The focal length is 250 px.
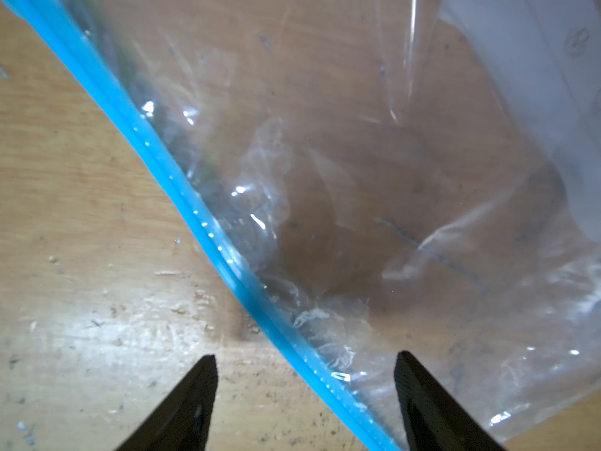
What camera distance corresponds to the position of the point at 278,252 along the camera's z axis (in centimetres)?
10.1

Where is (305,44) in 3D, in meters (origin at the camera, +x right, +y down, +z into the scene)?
(0.002, -0.059, 0.087)

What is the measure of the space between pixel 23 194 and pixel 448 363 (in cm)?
18.5

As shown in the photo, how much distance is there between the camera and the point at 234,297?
10.3cm

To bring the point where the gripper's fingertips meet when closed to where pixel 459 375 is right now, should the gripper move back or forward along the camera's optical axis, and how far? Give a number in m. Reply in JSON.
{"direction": "forward", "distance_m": 0.024}

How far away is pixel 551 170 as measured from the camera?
105 millimetres

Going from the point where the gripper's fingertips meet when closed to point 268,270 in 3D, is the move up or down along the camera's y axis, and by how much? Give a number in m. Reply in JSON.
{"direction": "up", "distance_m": 0.033}

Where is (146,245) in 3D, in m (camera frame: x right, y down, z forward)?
(-0.059, 0.007, 0.097)

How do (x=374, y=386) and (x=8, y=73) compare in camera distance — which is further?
(x=374, y=386)

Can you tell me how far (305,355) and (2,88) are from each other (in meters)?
0.14

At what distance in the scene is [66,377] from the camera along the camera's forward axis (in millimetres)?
104

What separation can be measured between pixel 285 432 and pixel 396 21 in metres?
0.16

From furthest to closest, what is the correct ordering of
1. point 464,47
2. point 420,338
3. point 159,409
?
1. point 420,338
2. point 464,47
3. point 159,409

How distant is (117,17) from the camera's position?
82mm

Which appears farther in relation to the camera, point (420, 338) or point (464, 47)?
point (420, 338)

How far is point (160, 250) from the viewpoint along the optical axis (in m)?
0.10

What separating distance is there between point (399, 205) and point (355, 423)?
9.6 centimetres

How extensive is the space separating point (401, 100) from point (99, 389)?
163 millimetres

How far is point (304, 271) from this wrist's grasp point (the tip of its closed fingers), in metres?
0.03

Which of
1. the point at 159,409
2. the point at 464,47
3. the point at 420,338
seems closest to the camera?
the point at 159,409

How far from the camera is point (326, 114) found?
92 mm

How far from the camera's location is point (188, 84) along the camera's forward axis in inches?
3.41

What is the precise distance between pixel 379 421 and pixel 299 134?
0.418 ft

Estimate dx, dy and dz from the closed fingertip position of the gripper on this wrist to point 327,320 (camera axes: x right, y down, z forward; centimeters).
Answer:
(1.1, -1.2, 1.3)

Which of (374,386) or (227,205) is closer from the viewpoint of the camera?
(227,205)

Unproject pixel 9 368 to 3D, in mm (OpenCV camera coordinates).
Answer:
(-116, 53, 101)

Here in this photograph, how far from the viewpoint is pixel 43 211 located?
0.09 m
